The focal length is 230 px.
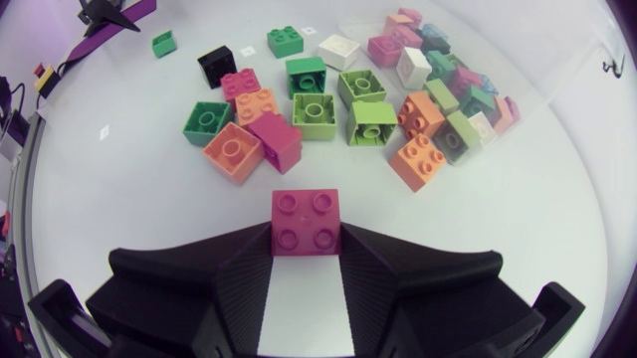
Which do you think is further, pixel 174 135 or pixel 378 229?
pixel 174 135

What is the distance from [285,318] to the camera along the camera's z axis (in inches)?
4.72

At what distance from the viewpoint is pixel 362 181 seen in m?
0.16

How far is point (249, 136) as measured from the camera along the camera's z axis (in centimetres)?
15.2

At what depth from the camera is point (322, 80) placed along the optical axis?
0.18 meters

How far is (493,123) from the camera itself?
0.360 feet

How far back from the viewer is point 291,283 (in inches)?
5.14

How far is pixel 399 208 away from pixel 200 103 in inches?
6.93

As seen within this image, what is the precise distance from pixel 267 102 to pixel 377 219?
0.12m

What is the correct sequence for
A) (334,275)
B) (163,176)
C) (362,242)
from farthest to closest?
(163,176)
(334,275)
(362,242)

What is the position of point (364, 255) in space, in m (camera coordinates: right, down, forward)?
(0.017, 0.027, 0.064)

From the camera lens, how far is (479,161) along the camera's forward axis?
6.87 inches

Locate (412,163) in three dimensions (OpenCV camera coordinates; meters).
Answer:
(0.073, -0.003, 0.150)

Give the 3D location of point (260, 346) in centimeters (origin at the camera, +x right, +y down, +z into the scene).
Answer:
(-3.2, 11.5, 11.0)

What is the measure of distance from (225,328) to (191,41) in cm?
33.2

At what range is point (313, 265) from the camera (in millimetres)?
136

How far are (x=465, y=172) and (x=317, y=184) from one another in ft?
0.44

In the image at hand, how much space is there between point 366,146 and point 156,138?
190mm

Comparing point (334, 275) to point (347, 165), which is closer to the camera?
point (334, 275)

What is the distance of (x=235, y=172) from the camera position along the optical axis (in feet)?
0.46

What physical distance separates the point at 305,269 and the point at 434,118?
145 mm

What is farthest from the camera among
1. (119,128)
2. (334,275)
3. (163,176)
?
(119,128)

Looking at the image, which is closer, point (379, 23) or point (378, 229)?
point (378, 229)
